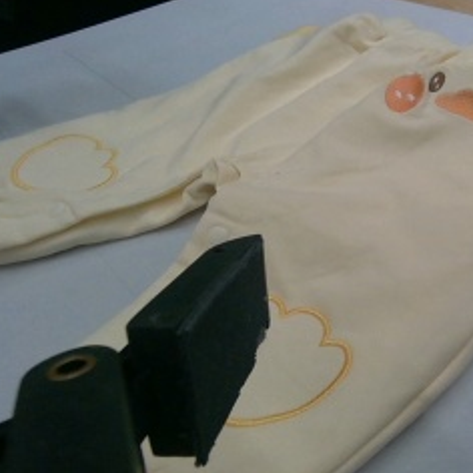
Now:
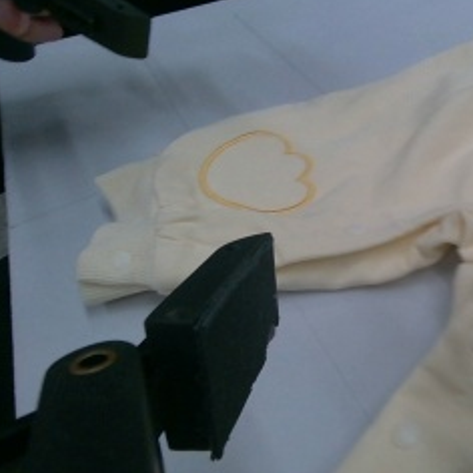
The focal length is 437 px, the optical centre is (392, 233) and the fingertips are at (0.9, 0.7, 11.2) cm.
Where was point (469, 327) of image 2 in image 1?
[207, 228]
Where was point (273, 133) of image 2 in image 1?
[83, 135]
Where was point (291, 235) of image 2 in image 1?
[87, 200]
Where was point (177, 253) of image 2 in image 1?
out of view
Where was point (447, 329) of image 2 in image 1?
[193, 234]
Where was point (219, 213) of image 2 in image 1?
[26, 195]
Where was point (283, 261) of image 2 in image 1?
[78, 219]
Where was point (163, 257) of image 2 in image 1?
out of view
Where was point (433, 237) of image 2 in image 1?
[197, 182]
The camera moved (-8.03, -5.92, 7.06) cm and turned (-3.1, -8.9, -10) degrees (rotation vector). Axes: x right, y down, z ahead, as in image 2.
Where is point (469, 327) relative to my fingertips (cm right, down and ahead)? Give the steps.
In image 1: (207, 228)
Lens distortion: small
Corrected for the turn = (207, 228) rotated by (3.1, 8.9, 10) degrees = (287, 180)
Parallax in x = 287 - 469 = -182 px
Pixels from centre = 287 - 392 = -105 px
Depth = (focal length * move right - pixels from centre * move ahead) / parallax = (437 * (-8.03) - (-105) * 7.06) / (-182) = (-3509.11 - (-741.3)) / (-182) = -2767.81 / (-182) = 15.2 cm
Right of the camera = (x - centre x) * depth / focal length = (469 - 392) * 15.2 / 437 = 2.7 cm
Down from the camera = (y - centre y) * depth / focal length = (327 - 233) * 15.2 / 437 = 3.3 cm
From the fingertips = (right, down, depth) - fingertips = (2.7, 3.3, 15.2) - (0.9, 0.7, 11.2) = (1.8, 2.6, 4.0) cm
Between the fingers? no
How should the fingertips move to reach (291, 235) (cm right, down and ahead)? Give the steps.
In image 1: (87, 200)
Lens distortion: small
Corrected for the turn = (87, 200) rotated by (3.1, 8.9, 10) degrees = (188, 137)
Parallax in x = 188 - 291 = -103 px
Pixels from centre = 188 - 392 = -204 px
Depth = (focal length * move right - pixels from centre * move ahead) / parallax = (437 * (-8.03) - (-204) * 7.06) / (-103) = (-3509.11 - (-1440.24)) / (-103) = -2068.87 / (-103) = 20.1 cm
Right of the camera = (x - centre x) * depth / focal length = (291 - 392) * 20.1 / 437 = -4.6 cm
Down from the camera = (y - centre y) * depth / focal length = (235 - 233) * 20.1 / 437 = 0.1 cm
From the fingertips = (right, down, depth) - fingertips = (-4.6, 0.1, 20.1) - (0.9, 0.7, 11.2) = (-5.5, -0.6, 8.9) cm
Between the fingers? no
